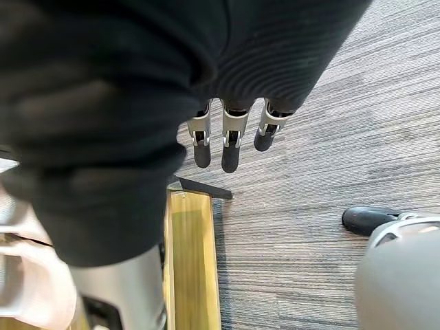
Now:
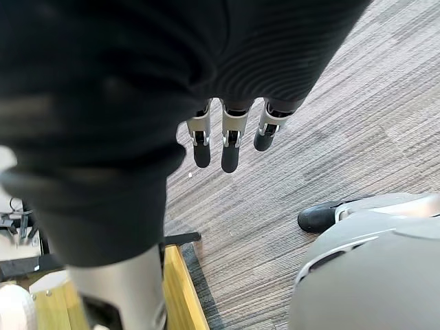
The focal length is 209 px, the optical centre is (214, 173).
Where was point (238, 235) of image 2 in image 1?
[271, 208]
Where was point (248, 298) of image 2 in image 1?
[260, 267]
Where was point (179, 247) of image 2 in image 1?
[211, 198]
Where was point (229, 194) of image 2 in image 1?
[276, 165]
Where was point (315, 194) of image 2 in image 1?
[373, 195]
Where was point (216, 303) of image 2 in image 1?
[227, 261]
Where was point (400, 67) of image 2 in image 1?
out of view
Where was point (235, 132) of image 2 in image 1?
on the gripper
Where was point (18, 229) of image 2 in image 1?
hidden
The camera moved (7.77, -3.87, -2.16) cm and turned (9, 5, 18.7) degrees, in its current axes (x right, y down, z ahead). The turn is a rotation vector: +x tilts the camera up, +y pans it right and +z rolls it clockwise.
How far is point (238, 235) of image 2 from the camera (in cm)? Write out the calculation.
Match in image 1: (271, 208)
Lens distortion: small
With the camera's turn undone = (271, 208) rotated by (-9, -5, -18.7) degrees = (267, 223)
Parallax in x = 267 - 238 = 29 px
Pixels from centre = 267 - 214 = 53 px
Depth = (focal length × move right - pixels from centre × move ahead) / parallax = (209 × 7.77 - 53 × (-2.16)) / 29 = (1623.93 - (-114.48)) / 29 = 1738.41 / 29 = 59.9 cm
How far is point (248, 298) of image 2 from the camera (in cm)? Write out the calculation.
Match in image 1: (260, 267)
Lens distortion: small
With the camera's turn undone = (260, 267) rotated by (-9, -5, -18.7) degrees = (279, 288)
Parallax in x = 279 - 248 = 31 px
Pixels from centre = 279 - 214 = 65 px
Depth = (focal length × move right - pixels from centre × move ahead) / parallax = (209 × 7.77 - 65 × (-2.16)) / 31 = (1623.93 - (-140.4)) / 31 = 1764.33 / 31 = 56.9 cm
